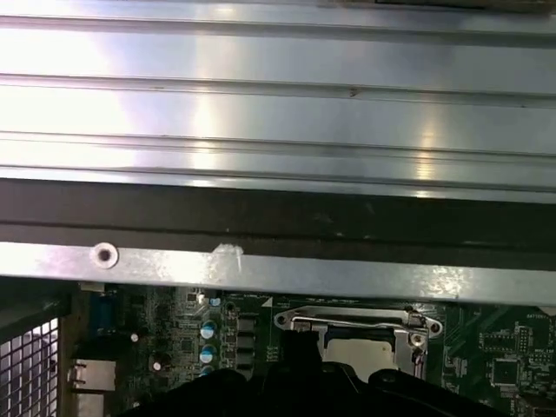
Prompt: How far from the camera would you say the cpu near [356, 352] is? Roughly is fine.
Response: Approx. 0.20 meters.

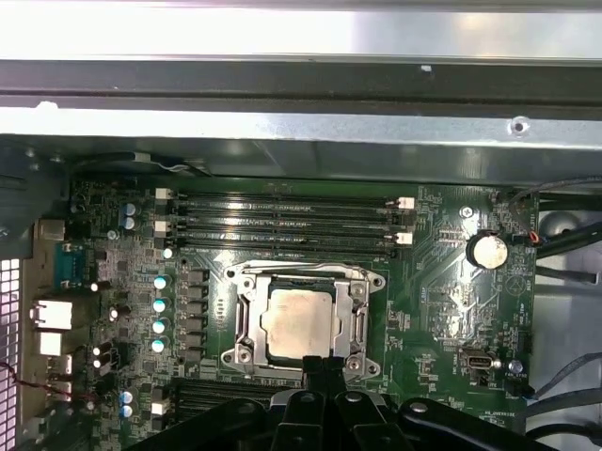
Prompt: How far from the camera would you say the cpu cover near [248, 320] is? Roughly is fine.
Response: Approx. 0.24 meters.

